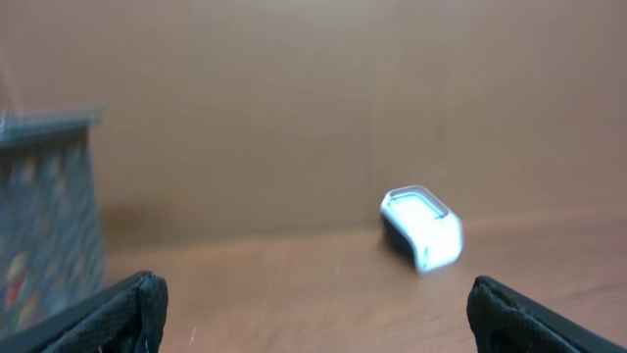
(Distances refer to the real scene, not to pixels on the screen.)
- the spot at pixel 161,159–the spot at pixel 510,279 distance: 64.0 centimeters
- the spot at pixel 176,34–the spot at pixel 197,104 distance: 12.4 centimeters
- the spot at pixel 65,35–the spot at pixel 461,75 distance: 72.7 centimeters
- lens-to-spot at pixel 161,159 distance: 62.7 centimeters
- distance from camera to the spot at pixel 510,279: 46.0 centimeters
